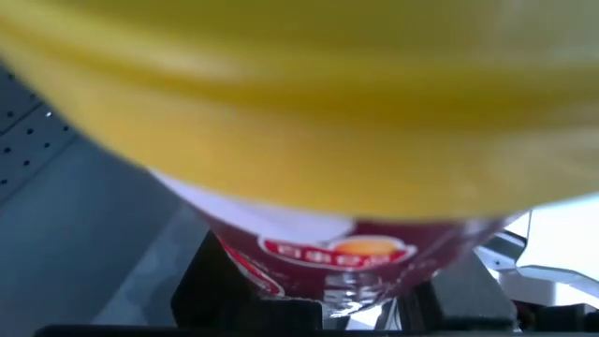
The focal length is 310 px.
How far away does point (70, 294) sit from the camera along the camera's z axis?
0.26 meters

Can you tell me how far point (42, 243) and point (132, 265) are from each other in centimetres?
8.7

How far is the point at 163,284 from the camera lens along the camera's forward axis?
273mm

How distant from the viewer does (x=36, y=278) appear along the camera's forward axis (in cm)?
26.9

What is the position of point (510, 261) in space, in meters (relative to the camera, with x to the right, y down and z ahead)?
(0.281, 0.118, 0.409)

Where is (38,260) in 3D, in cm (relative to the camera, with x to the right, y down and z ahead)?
(-23.0, 7.8, 27.6)

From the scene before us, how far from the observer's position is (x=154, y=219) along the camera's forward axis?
30.1 cm

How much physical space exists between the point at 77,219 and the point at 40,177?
0.07 metres

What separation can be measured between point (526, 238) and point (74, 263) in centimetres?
51.6

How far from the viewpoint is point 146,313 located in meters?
0.26

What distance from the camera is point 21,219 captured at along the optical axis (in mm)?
293

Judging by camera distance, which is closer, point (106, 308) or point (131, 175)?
point (106, 308)

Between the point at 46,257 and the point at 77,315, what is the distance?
0.06 metres

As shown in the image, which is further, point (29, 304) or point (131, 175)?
point (131, 175)

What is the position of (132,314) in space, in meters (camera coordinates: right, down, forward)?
(-0.139, 0.118, 0.259)

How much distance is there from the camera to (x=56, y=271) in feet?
0.90

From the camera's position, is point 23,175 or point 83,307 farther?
point 23,175

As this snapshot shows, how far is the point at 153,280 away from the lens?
27.4cm

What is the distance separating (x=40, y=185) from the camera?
31.1 centimetres

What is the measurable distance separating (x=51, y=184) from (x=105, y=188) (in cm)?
5.4

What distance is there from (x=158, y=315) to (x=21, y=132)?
0.702 ft
